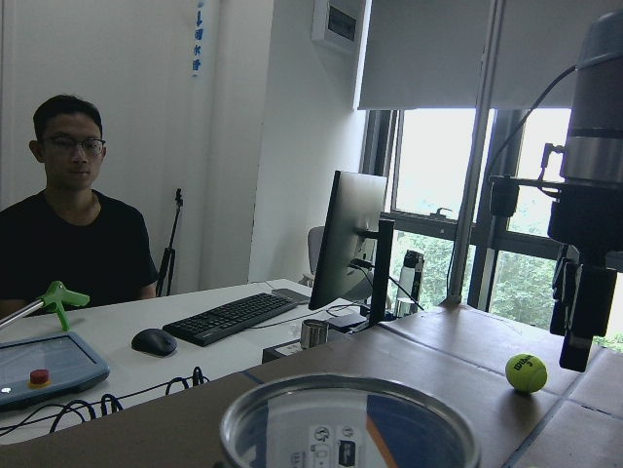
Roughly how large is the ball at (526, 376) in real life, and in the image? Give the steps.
True span ≈ 6.4 cm
Edge pixels: (526, 354), (526, 392)
Apparent span = 392 - 354 = 38 px
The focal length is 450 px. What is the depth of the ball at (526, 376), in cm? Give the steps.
Depth = focal length * true span / apparent span = 450 * 6.4 / 38 = 75.8 cm
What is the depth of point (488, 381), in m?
0.824
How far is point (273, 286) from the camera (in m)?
1.668
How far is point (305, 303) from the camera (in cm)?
149.2
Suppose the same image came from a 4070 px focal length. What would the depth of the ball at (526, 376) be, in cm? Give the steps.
Depth = focal length * true span / apparent span = 4070 * 6.4 / 38 = 685.5 cm
